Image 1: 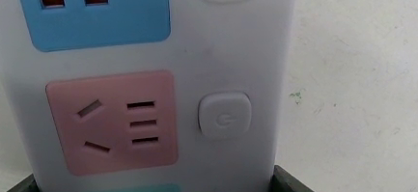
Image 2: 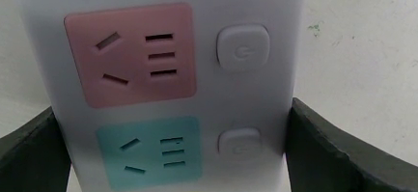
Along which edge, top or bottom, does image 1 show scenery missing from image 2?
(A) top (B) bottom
A
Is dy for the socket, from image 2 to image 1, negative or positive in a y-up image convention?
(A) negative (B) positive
A
